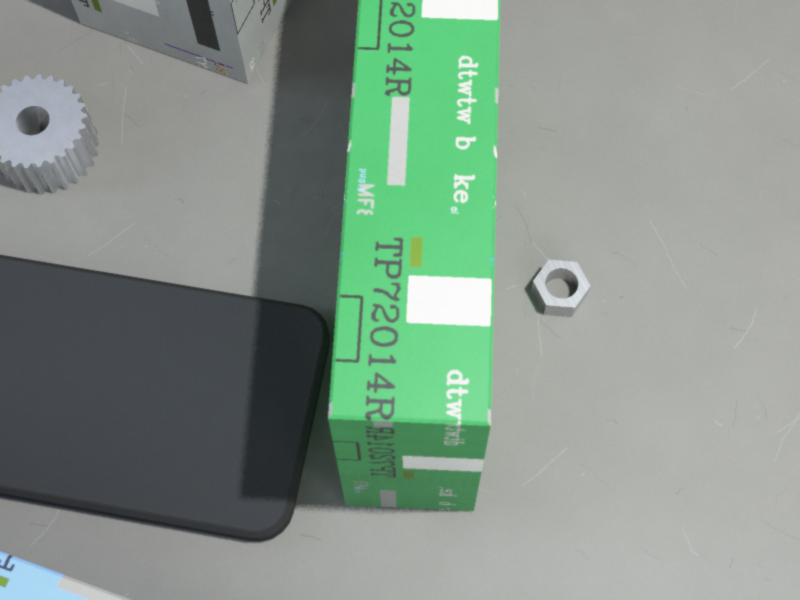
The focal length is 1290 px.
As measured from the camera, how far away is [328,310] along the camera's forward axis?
1.384ft

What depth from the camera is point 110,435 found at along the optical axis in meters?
0.40

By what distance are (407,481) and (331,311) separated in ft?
0.26

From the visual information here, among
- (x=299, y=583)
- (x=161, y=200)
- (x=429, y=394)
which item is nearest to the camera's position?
(x=429, y=394)

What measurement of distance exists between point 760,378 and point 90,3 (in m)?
0.26

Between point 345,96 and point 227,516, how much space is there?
15.5 centimetres

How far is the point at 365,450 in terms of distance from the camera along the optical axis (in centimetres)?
33.8

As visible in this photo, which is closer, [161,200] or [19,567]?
[19,567]

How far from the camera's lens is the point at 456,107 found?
34.5 cm

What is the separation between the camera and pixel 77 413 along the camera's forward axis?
40.0 cm

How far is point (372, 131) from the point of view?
1.123 ft

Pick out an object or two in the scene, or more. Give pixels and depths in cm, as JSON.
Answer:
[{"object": "box", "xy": [417, 256], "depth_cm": 32.8}]

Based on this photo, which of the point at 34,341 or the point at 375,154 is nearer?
the point at 375,154

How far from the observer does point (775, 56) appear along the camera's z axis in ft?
1.50

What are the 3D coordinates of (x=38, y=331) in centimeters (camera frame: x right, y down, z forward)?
(-11.6, 1.0, 41.1)

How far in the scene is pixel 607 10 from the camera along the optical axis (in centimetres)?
46.6

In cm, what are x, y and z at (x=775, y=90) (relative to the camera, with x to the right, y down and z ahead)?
(13.2, -7.4, 45.2)
